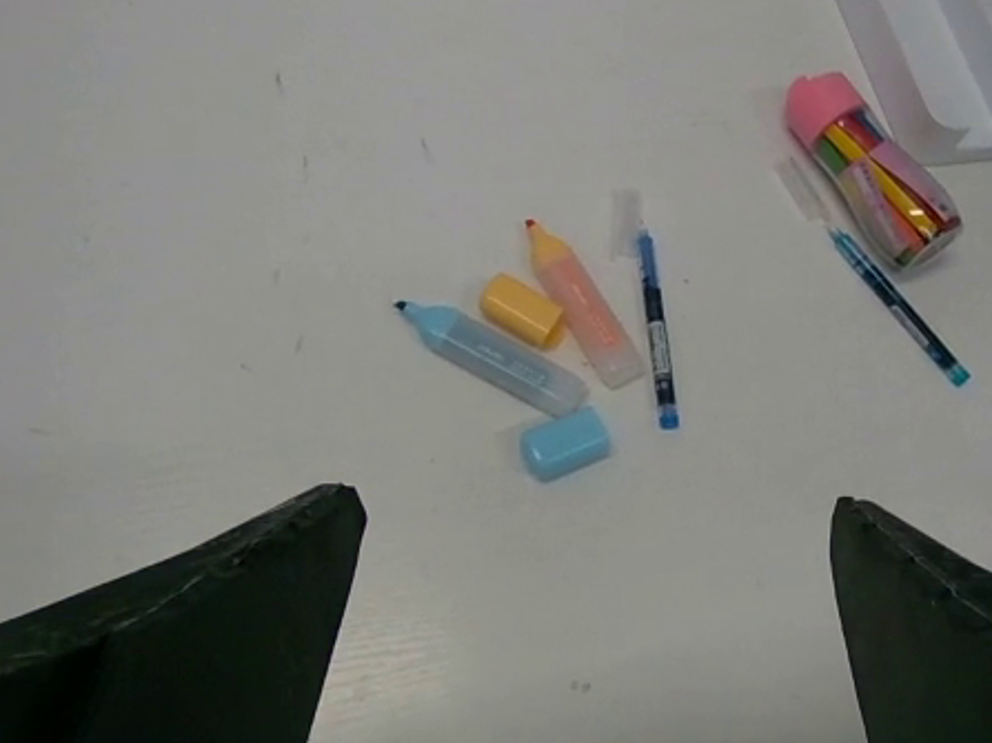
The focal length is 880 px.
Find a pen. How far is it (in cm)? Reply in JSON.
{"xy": [851, 249], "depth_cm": 51.0}
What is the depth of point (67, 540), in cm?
37.1
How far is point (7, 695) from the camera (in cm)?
6.7
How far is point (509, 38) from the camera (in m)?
0.517
